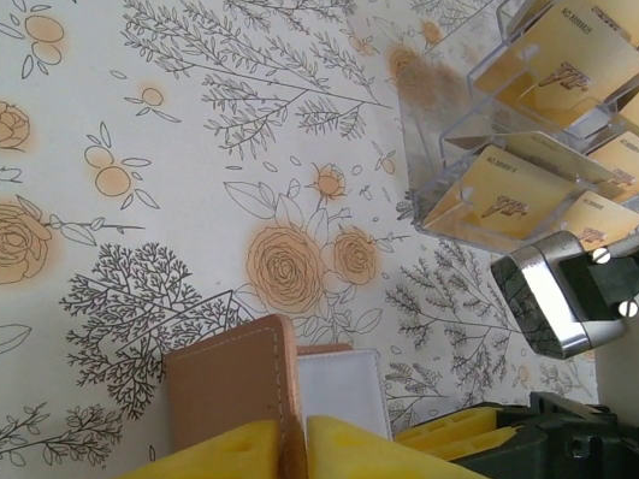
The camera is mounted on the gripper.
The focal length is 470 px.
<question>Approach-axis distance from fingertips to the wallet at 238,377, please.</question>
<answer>Still 2.3 cm.</answer>
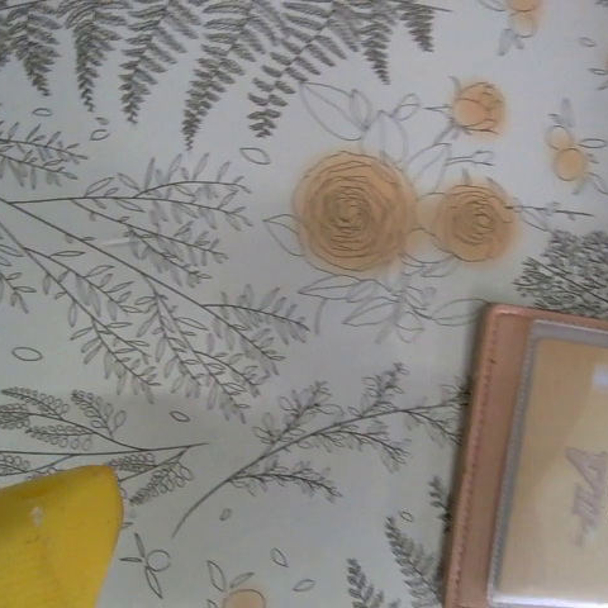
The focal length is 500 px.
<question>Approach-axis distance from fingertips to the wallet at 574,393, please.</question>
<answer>Still 6.9 cm.</answer>
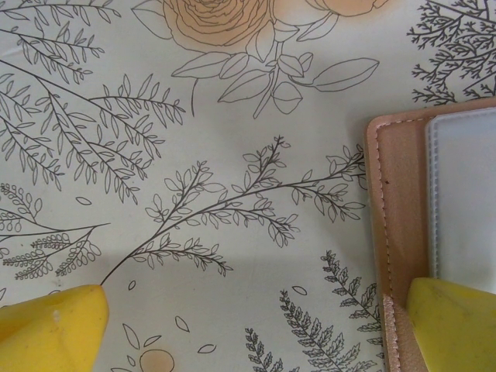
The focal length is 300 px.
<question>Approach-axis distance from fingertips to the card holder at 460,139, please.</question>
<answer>Still 1.8 cm.</answer>
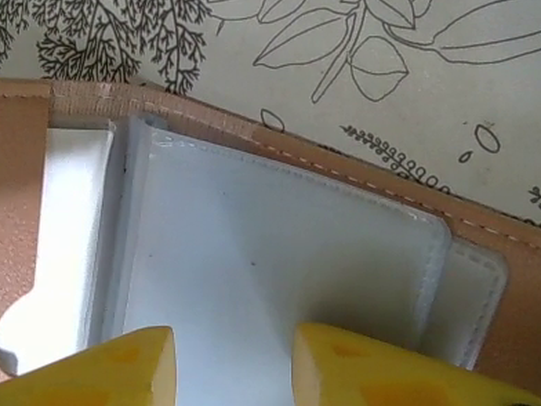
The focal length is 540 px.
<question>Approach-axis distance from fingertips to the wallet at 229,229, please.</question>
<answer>Still 1.3 cm.</answer>
